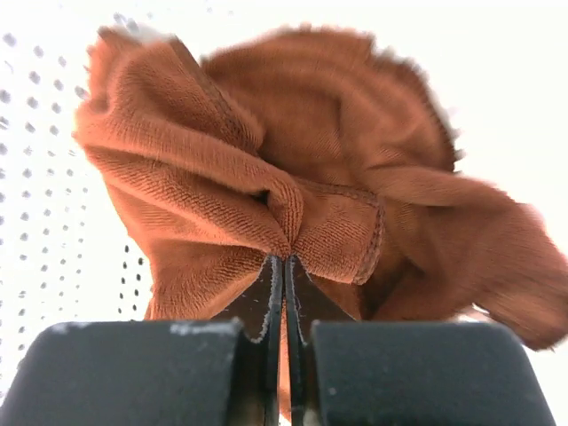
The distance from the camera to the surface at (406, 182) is 0.167 m.
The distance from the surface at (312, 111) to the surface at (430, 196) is 0.073 m.
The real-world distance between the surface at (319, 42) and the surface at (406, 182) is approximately 0.082 m.
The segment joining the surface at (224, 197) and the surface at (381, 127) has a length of 0.088 m.
